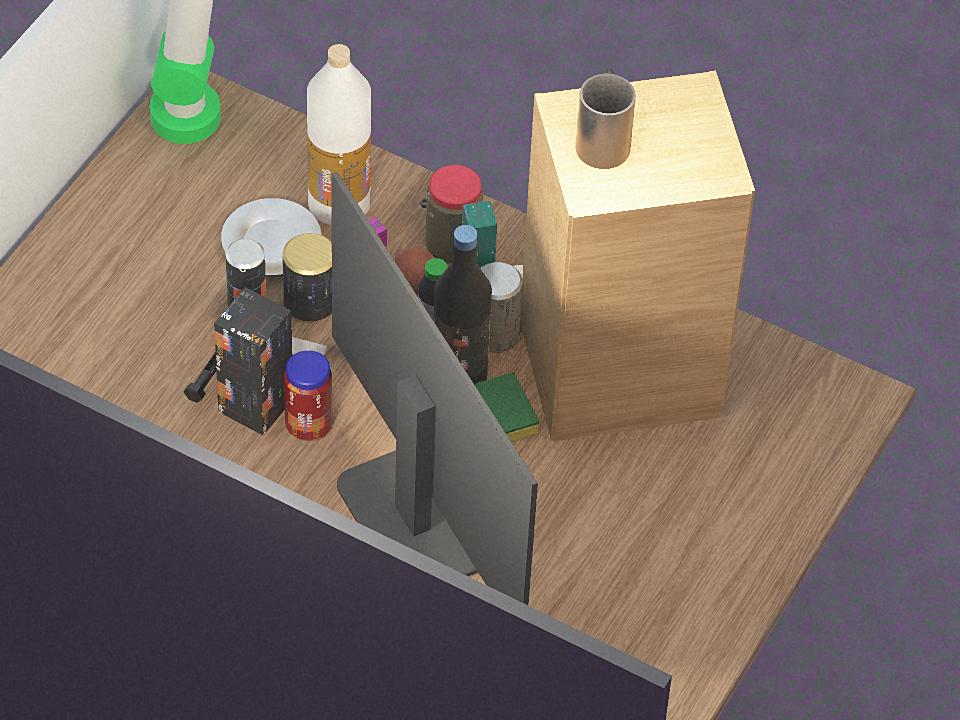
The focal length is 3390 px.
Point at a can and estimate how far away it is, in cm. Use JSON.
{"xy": [308, 277], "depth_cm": 459.7}
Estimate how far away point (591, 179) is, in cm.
423.8
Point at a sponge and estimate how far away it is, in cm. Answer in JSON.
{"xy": [509, 405], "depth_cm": 456.6}
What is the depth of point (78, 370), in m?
4.614
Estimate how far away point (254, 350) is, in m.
4.417
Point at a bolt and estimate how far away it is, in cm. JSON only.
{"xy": [201, 382], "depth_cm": 458.4}
